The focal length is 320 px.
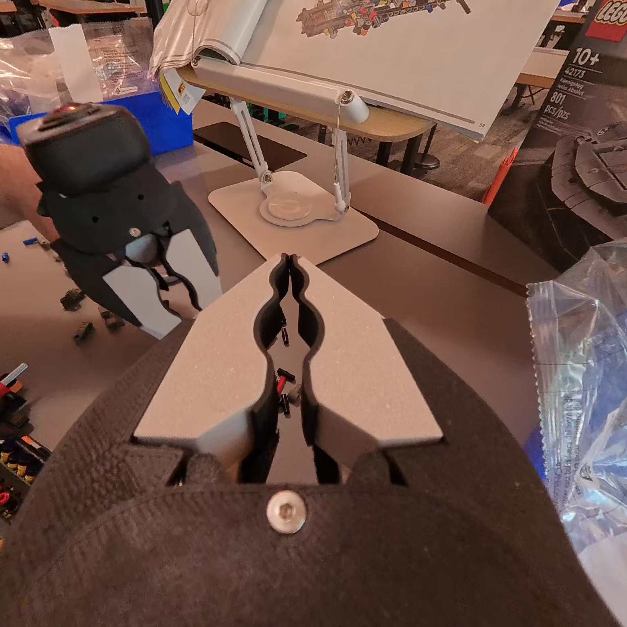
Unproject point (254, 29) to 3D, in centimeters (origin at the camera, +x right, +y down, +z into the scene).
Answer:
(-6.2, -29.4, 30.8)

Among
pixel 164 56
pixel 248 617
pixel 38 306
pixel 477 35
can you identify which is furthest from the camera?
pixel 164 56

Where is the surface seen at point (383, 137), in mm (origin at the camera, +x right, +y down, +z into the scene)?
(59, -153, 275)

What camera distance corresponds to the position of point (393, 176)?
0.56m

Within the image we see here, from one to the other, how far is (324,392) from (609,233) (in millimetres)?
426

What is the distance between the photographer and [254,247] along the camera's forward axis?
1.301ft

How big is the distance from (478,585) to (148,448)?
0.06m

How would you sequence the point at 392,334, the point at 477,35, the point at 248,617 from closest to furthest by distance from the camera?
1. the point at 248,617
2. the point at 392,334
3. the point at 477,35

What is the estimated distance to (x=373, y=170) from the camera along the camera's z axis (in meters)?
0.57

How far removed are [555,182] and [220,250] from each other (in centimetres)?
40.8

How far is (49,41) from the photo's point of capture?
0.49 metres

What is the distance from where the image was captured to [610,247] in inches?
7.97

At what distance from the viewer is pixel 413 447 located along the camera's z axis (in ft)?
0.22

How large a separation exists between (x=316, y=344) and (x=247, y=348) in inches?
0.80

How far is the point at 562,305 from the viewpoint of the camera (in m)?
0.12

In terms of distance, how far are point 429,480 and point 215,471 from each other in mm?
38

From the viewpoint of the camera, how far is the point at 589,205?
367 mm

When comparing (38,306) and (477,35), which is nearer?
(477,35)

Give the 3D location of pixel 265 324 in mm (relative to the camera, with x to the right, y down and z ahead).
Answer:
(-15, 3, 100)

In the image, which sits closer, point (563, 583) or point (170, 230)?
point (563, 583)

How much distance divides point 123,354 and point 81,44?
422 millimetres

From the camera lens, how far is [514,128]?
3.06 m
